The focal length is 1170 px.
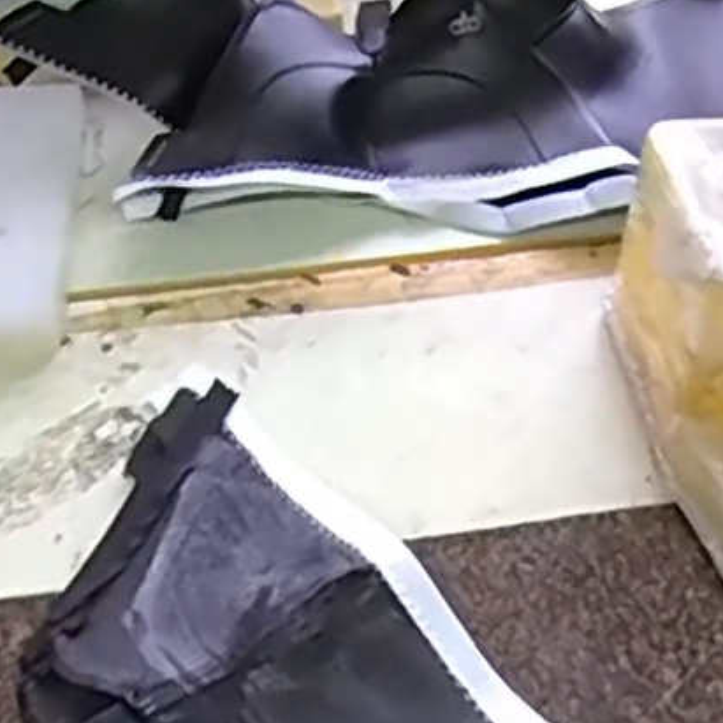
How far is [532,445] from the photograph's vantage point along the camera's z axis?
0.576m

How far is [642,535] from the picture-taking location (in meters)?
0.524

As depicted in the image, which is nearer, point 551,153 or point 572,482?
point 572,482

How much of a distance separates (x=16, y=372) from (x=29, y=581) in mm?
118

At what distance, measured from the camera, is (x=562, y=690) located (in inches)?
18.85

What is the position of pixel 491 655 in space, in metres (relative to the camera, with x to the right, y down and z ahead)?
(0.054, 0.122, 0.486)

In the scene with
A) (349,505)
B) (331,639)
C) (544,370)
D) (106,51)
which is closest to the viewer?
(331,639)

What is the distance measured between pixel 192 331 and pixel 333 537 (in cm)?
15.9

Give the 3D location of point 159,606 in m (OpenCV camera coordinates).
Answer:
(-0.083, 0.100, 0.485)

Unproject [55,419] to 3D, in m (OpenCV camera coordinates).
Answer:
(-0.150, 0.028, 0.581)

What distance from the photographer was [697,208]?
0.497 meters

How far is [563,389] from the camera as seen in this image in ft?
1.947

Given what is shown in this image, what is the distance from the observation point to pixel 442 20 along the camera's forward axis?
70.4 centimetres

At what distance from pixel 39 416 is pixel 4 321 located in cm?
6.3

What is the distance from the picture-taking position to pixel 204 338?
612 mm

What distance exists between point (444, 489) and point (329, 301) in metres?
0.129

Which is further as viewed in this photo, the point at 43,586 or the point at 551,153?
the point at 551,153

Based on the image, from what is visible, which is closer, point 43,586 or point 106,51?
point 43,586

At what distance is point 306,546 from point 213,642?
0.063 metres

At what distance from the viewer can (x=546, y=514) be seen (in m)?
0.554

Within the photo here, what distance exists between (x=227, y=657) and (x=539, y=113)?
391mm

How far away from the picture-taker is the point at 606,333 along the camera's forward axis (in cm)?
60.6

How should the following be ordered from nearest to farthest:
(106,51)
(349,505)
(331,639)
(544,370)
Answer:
(331,639) < (349,505) < (544,370) < (106,51)
